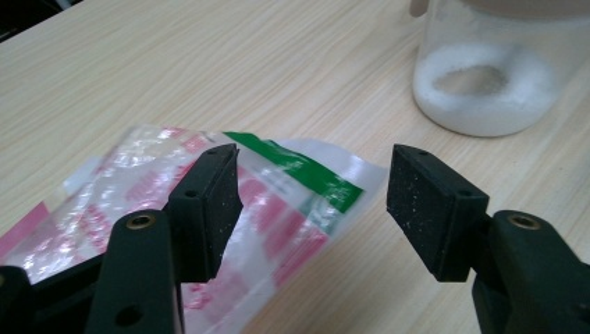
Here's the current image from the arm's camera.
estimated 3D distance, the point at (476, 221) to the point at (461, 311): 3.3 inches
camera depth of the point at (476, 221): 3.0 inches
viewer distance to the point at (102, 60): 11.6 inches
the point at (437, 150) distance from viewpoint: 7.1 inches
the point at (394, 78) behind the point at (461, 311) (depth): 3.3 inches
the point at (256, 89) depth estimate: 9.3 inches
